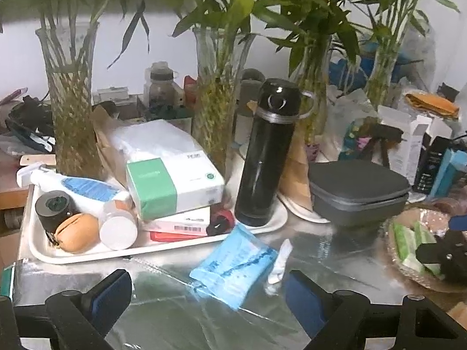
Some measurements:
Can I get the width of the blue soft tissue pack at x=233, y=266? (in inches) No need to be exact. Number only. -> 3
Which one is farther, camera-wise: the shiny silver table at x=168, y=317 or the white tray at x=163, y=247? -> white tray
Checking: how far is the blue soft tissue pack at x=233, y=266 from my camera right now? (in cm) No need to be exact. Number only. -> 44
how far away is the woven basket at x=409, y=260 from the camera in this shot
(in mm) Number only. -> 472
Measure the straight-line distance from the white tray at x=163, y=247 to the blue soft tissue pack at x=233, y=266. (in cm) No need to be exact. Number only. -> 10
